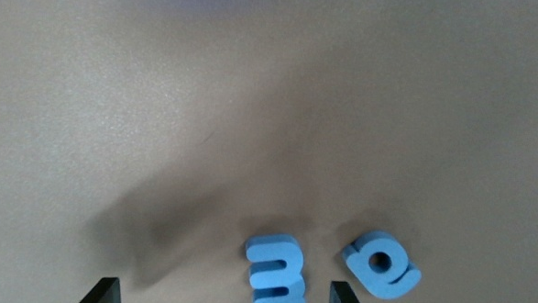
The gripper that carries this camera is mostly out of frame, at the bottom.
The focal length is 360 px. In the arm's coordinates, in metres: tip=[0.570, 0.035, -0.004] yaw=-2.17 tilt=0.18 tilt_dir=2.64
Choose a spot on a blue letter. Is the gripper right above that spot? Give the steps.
Blue letter: pixel (276, 256)
Where the gripper would land: (225, 294)
Gap right in the picture ≈ 0.022 m
Gap up in the picture ≈ 0.024 m
Picture right, in the arm's axes = (cos(yaw), sin(yaw)) = (cos(-2.17), sin(-2.17)) = (-0.564, -0.826)
Picture up, in the arm's axes = (-sin(yaw), cos(yaw)) = (0.826, -0.564)
Move = gap right × picture right + gap up × picture up = 0.022 × (-0.564, -0.826) + 0.024 × (0.826, -0.564) = (0.007, -0.032) m
Goal = tip + move = (0.570, 0.035) + (0.007, -0.032) = (0.577, 0.003) m
Length of the move = √(0.007² + (-0.032)²) = 0.033 m
Lined up (within 0.02 m)? 0.033 ≥ 0.02, so no
